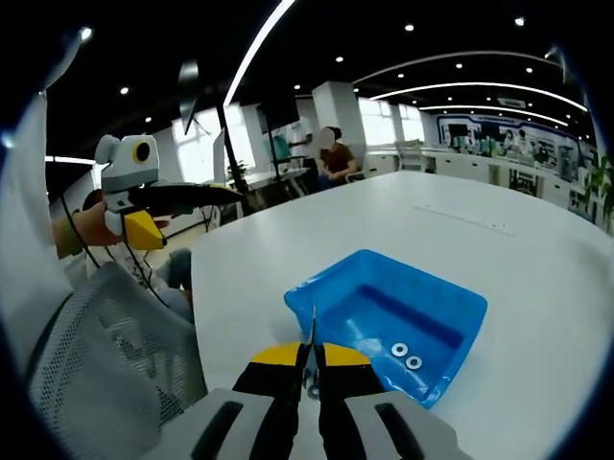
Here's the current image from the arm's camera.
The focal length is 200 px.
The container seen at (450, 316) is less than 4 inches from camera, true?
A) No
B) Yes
A
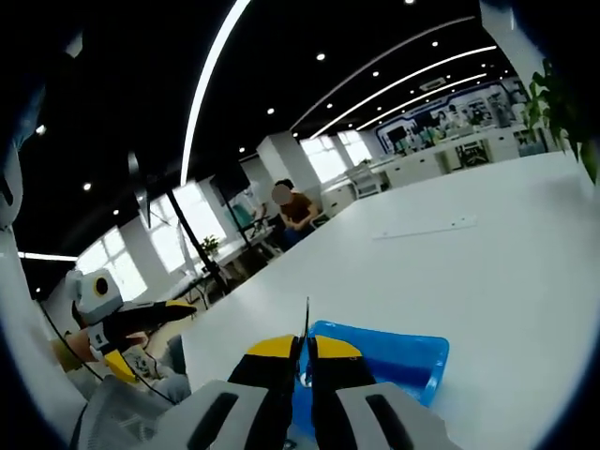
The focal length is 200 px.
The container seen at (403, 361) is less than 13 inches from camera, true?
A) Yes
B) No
A
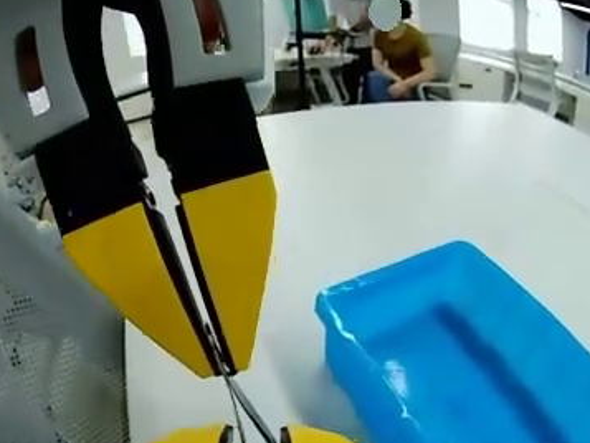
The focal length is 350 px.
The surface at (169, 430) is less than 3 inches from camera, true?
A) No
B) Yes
A
